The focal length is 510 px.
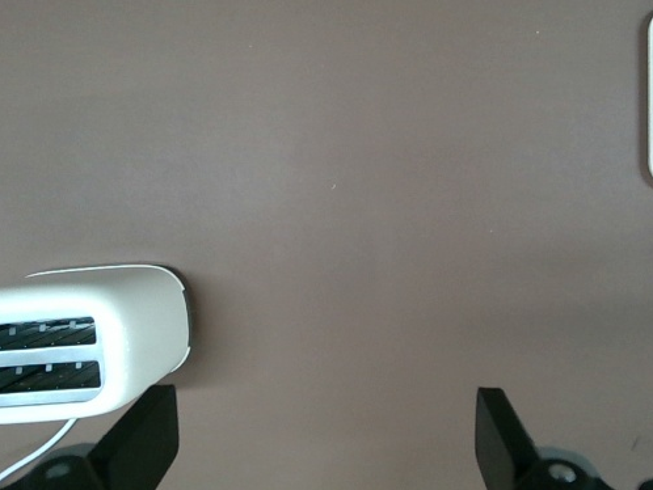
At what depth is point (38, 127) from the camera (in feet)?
2.118

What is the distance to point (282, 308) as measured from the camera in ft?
2.071

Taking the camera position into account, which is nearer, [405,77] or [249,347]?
[405,77]

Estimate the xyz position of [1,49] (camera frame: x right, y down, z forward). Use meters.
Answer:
(-0.402, -0.244, 0.643)

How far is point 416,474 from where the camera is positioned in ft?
2.063

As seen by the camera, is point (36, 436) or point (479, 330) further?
point (36, 436)

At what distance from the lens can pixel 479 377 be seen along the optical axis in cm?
61.4

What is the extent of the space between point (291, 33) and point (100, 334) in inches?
15.64

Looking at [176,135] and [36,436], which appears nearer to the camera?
[176,135]

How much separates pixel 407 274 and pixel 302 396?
19.9 cm

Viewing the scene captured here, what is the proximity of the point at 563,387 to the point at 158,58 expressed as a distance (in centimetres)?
63.7

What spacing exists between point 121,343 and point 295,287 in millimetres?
212

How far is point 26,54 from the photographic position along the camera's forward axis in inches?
25.22

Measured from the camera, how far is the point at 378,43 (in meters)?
0.599

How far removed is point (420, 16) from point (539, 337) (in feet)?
1.356

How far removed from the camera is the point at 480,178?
598mm

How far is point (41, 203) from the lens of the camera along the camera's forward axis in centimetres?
65.2

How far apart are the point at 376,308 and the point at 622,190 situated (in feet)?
1.072

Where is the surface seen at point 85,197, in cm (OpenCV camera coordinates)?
(-29.8, -6.0, 64.6)

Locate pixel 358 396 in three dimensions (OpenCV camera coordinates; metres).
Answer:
(0.040, 0.186, 0.629)

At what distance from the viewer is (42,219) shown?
0.653 m
